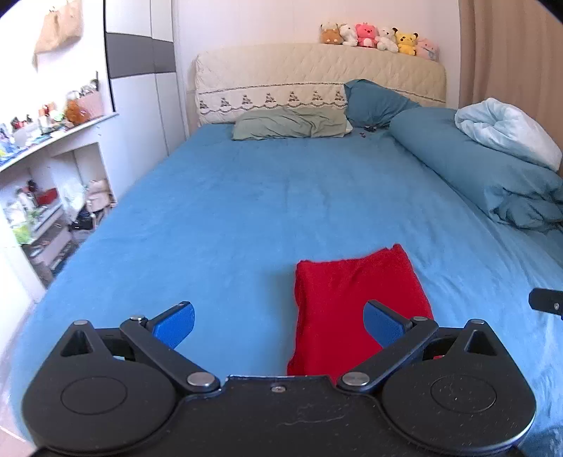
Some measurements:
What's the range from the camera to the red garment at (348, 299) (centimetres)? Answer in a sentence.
Looking through the camera, the red garment at (348, 299) is about 40.7 cm away.
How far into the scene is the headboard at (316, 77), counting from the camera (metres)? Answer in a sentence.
The range from the camera to the headboard at (316, 77) is 1.447 m.
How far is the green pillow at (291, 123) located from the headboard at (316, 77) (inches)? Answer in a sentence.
The green pillow at (291, 123) and the headboard at (316, 77) sit about 19.5 in from each other.
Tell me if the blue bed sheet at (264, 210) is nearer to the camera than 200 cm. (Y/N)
Y.
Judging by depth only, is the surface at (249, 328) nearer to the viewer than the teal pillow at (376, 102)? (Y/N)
Y.
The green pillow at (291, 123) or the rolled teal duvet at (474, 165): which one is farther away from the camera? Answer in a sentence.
Given the green pillow at (291, 123) and the rolled teal duvet at (474, 165), the farther one from the lens is the green pillow.
